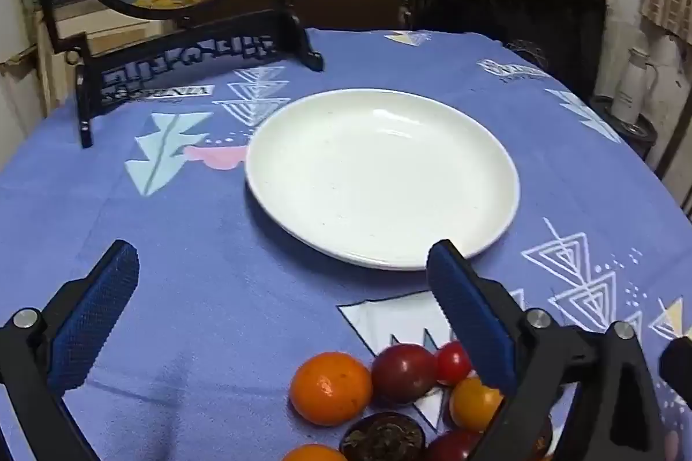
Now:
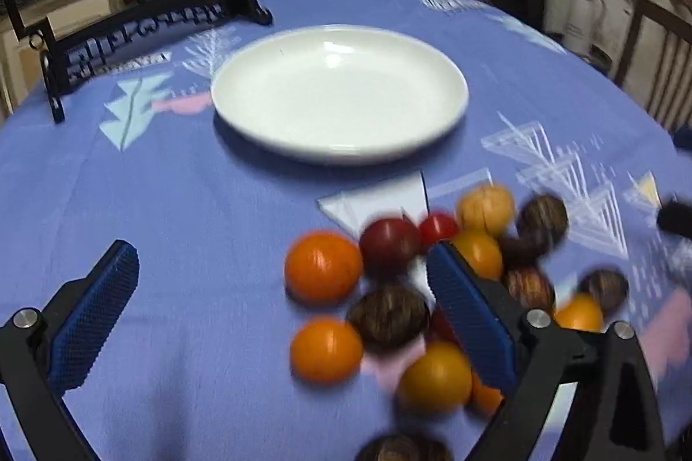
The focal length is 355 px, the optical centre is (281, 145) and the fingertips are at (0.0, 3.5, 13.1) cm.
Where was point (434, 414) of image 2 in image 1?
out of view
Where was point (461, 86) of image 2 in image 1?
[513, 192]
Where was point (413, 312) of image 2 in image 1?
[409, 450]
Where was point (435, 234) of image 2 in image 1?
[452, 367]
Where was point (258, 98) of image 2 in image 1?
[296, 169]
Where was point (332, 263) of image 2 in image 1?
[338, 392]
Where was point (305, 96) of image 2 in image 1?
[346, 174]
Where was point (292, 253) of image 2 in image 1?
[300, 371]
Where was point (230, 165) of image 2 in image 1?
[255, 243]
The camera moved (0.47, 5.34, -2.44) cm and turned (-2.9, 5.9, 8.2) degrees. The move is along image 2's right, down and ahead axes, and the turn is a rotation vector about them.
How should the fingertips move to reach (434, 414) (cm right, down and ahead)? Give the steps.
In image 1: out of view, so can't triangulate
Depth by eye ≈ 12.9 cm
Right of the camera ≈ 7.8 cm
Down from the camera ≈ 13.7 cm
Offset = (right, down, depth) - fingertips = (7.8, 13.7, 12.9) - (0.0, 3.5, 13.1) = (7.8, 10.2, -0.2) cm
Between the fingers? no
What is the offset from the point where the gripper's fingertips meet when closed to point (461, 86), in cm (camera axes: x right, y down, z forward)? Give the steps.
In image 1: (513, 192)
Lens distortion: too large to triangulate
Depth by eye ≈ 31.3 cm
Right of the camera ≈ 17.6 cm
Down from the camera ≈ -5.7 cm
Offset = (right, down, depth) - fingertips = (17.6, -5.7, 31.3) - (0.0, 3.5, 13.1) = (17.6, -9.2, 18.2) cm
Between the fingers? no
